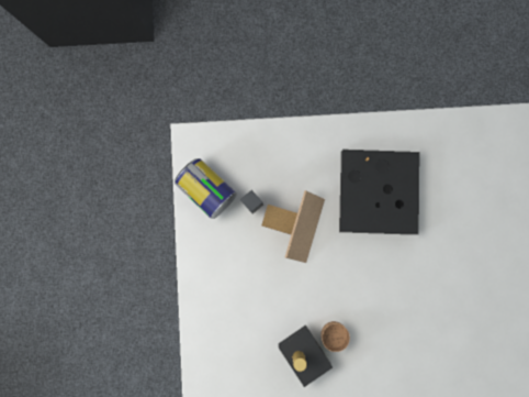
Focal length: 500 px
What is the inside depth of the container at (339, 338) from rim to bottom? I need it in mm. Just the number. 29
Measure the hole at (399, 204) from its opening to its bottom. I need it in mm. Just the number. 22
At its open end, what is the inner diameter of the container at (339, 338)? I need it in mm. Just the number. 54
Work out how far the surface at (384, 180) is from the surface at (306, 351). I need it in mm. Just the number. 377
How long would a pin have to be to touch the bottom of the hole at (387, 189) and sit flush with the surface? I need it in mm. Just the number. 11
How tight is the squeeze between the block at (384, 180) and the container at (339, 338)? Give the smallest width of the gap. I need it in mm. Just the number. 183
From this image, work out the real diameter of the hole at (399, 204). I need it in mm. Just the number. 19
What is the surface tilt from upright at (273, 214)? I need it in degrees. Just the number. 90
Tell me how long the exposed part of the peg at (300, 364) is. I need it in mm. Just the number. 60
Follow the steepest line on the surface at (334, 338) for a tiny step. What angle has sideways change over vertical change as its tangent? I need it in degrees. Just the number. 90
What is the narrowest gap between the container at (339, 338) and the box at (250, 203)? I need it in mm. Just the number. 272
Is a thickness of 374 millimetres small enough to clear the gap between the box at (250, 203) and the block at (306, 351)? no
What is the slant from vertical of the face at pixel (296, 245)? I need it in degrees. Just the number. 40
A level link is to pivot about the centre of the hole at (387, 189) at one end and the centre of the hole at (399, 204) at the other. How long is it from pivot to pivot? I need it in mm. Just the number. 39
